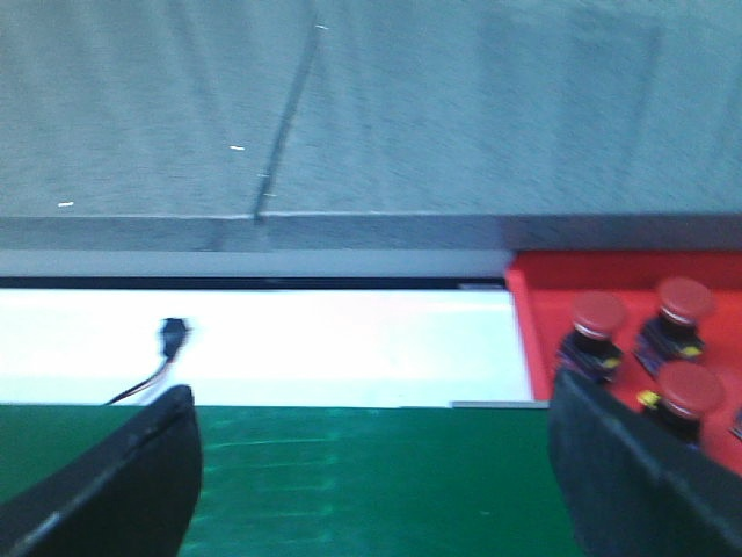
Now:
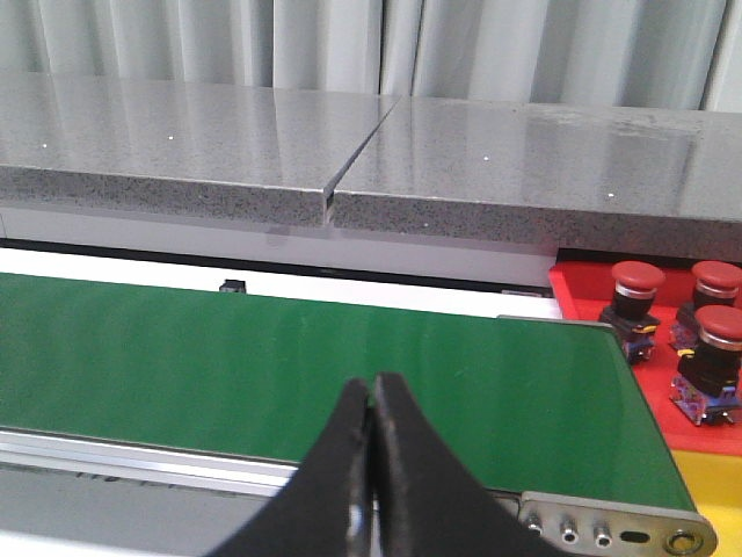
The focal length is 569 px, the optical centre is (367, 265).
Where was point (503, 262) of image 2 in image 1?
[457, 260]
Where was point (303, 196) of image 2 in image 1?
[226, 224]
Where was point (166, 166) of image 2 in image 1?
[66, 191]
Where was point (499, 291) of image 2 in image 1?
[459, 287]
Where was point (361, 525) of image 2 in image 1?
on the gripper
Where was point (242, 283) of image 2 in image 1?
[182, 324]
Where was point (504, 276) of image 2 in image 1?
[465, 270]
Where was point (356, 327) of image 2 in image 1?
[302, 448]
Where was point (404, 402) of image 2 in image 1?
on the gripper
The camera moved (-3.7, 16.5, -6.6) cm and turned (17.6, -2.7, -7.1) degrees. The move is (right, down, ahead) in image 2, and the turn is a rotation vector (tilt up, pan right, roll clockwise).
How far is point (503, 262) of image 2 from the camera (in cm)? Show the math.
Same point in image 1: (457, 260)
Lens distortion: small
Corrected for the turn = (457, 260) rotated by (-17.6, 2.7, 7.1) degrees = (479, 454)
Shift in y = 454 - 262 = 192 px
Pixels from centre = 454 - 265 = 189 px
Depth = (focal length · move down - pixels from centre · move ahead) / shift = (569 · 16.5 - 189 · (-6.6)) / 192 = (9388.5 - (-1247.4)) / 192 = 10635.9 / 192 = 55.4 cm
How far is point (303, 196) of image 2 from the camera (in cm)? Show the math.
Same point in image 1: (226, 224)
Lens distortion: small
Corrected for the turn = (226, 224) rotated by (-17.6, 2.7, 7.1) degrees = (247, 384)
Shift in y = 384 - 196 = 188 px
Pixels from centre = 384 - 265 = 119 px
Depth = (focal length · move down - pixels from centre · move ahead) / shift = (569 · 16.5 - 119 · (-6.6)) / 188 = (9388.5 - (-785.4)) / 188 = 10173.9 / 188 = 54.1 cm
